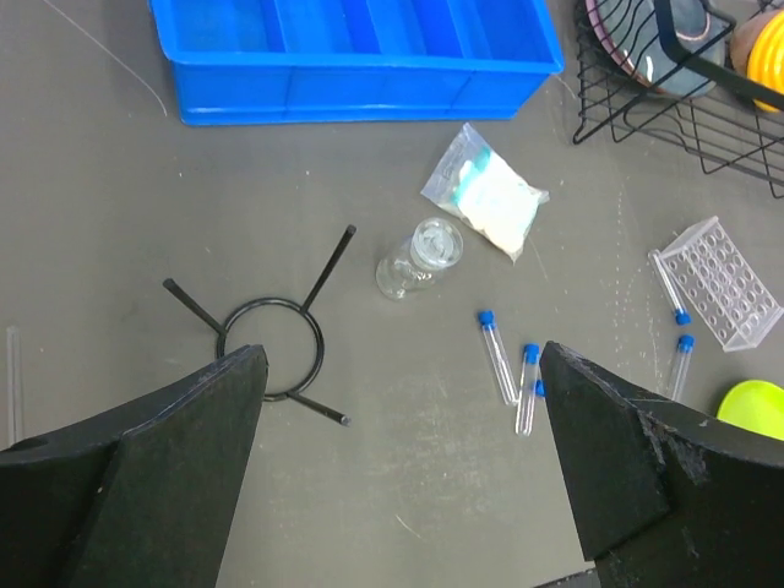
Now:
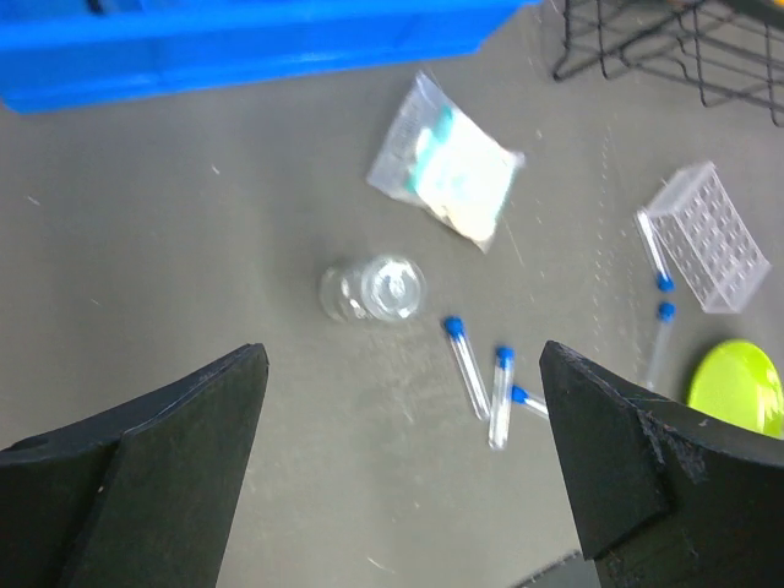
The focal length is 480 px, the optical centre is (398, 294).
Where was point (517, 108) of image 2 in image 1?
[543, 161]
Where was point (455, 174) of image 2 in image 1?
[490, 197]
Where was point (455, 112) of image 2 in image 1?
[491, 152]
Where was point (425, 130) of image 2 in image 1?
[468, 161]
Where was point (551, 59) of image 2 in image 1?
[571, 129]
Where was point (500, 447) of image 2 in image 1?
[525, 434]
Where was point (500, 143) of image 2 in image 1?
[528, 183]
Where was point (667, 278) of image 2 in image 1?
[683, 312]
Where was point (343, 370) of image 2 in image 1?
[390, 339]
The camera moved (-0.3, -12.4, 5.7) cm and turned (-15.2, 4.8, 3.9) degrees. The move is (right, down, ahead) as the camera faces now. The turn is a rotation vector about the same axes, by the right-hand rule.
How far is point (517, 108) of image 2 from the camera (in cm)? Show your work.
Match in image 1: (543, 161)
Lens distortion: small
Without the rotation = (543, 161) rotated by (15.2, -4.8, -3.9) degrees = (500, 4)
Shift in y = 4 - 108 = -104 px
Pixels from centre = 4 - 294 = -290 px
Depth = (focal length · move down - pixels from centre · move ahead) / shift = (480 · (-12.4) - (-290) · 5.7) / (-104) = (-5952 - (-1653)) / (-104) = -4299 / (-104) = 41.3 cm
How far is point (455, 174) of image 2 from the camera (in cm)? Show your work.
Match in image 1: (490, 197)
Lens distortion: small
Without the rotation = (490, 197) rotated by (15.2, -4.8, -3.9) degrees = (444, 50)
Shift in y = 50 - 174 = -124 px
Pixels from centre = 50 - 294 = -244 px
Depth = (focal length · move down - pixels from centre · move ahead) / shift = (480 · (-12.4) - (-244) · 5.7) / (-124) = (-5952 - (-1390.8)) / (-124) = -4561.2 / (-124) = 36.8 cm
